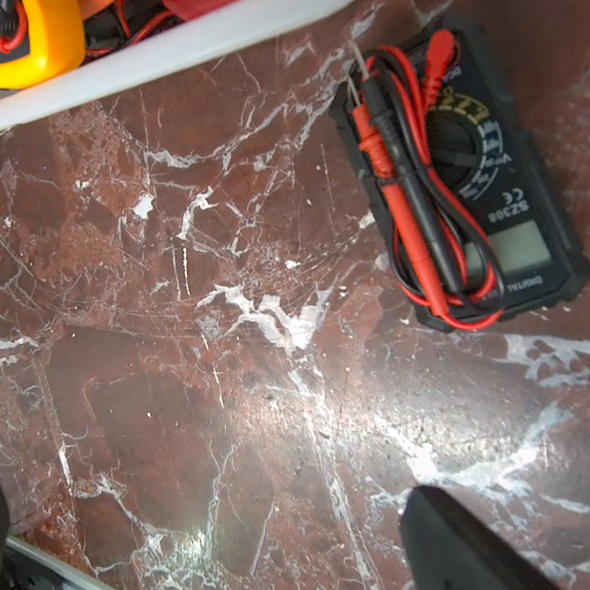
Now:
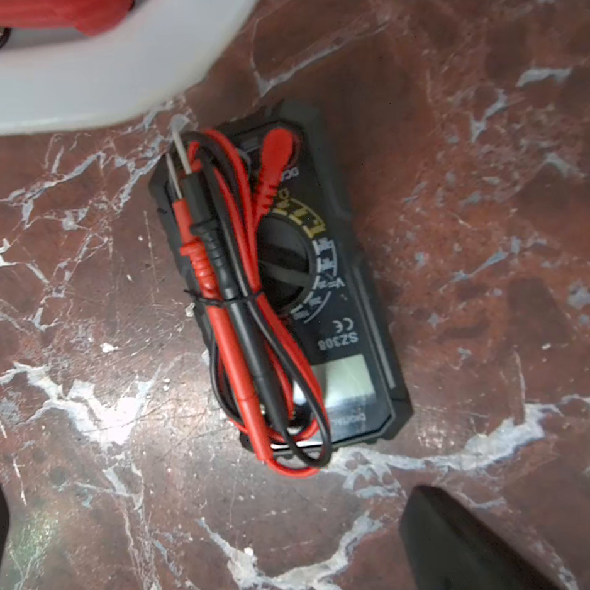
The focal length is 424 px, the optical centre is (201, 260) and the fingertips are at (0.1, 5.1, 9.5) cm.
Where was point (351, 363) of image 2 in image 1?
[523, 230]
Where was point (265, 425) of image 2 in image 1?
[440, 284]
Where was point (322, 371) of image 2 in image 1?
[495, 240]
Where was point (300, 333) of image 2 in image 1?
[471, 206]
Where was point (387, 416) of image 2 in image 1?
[565, 276]
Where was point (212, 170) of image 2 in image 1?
[387, 72]
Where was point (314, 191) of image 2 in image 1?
[477, 83]
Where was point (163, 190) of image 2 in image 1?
[341, 110]
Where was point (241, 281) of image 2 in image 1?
[414, 156]
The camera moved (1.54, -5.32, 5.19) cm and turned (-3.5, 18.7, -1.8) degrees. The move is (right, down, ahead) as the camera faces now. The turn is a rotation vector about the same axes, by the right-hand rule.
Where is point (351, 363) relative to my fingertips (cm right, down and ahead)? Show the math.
Match in image 1: (523, 230)
Lens distortion: small
With the camera's turn undone = (523, 230) rotated by (3.5, -18.7, 1.8) degrees = (345, 217)
Disparity in y = 217 - 363 = -146 px
Pixels from centre = 217 - 260 = -43 px
Depth = (focal length · move down - pixels from centre · move ahead) / disparity = (424 · (-5.32) - (-43) · 5.19) / (-146) = (-2255.68 - (-223.17)) / (-146) = -2032.51 / (-146) = 13.9 cm
Right of the camera ≈ 5.0 cm
Down from the camera ≈ 3.2 cm
Offset = (right, down, depth) - fingertips = (5.0, 3.2, 13.9) - (0.1, 5.1, 9.5) = (4.9, -1.9, 4.4) cm
Would the fingertips close on that exact spot? no
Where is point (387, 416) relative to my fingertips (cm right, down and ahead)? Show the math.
Match in image 1: (565, 276)
Lens distortion: small
With the camera's turn undone = (565, 276) rotated by (3.5, -18.7, 1.8) degrees = (371, 257)
Disparity in y = 257 - 416 = -159 px
Pixels from centre = 257 - 260 = -3 px
Depth = (focal length · move down - pixels from centre · move ahead) / disparity = (424 · (-5.32) - (-3) · 5.19) / (-159) = (-2255.68 - (-15.57)) / (-159) = -2240.11 / (-159) = 14.1 cm
Right of the camera ≈ 6.2 cm
Down from the camera ≈ 4.8 cm
Offset = (right, down, depth) - fingertips = (6.2, 4.8, 14.1) - (0.1, 5.1, 9.5) = (6.1, -0.3, 4.6) cm
Would the fingertips close on that exact spot? no
